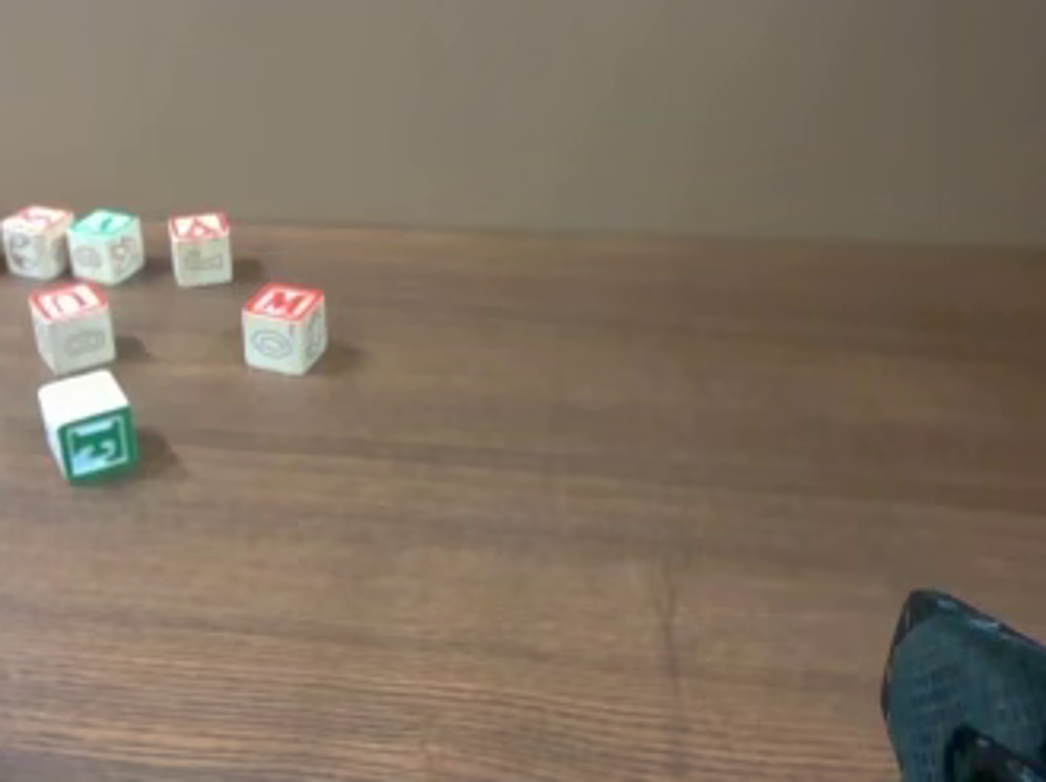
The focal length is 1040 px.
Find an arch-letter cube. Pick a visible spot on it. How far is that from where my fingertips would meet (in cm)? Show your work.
Where the fingertips would meet: pixel (388, 639), depth ≈ 9.5 cm
Arch-letter cube: pixel (284, 313), depth ≈ 48.0 cm
Ahead = object depth − fingertip depth = 48.0 − 9.5 = 38.5 cm
Right of the fingertips ≈ -4.9 cm
Down from the fingertips ≈ -1.0 cm
Distance = √(ahead² + right² + down²) = √(38.5² + (-4.9)² + (-1.0)²) = 38.8 cm
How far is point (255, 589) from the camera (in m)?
0.36
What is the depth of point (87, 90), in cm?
61.9
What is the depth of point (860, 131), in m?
0.59
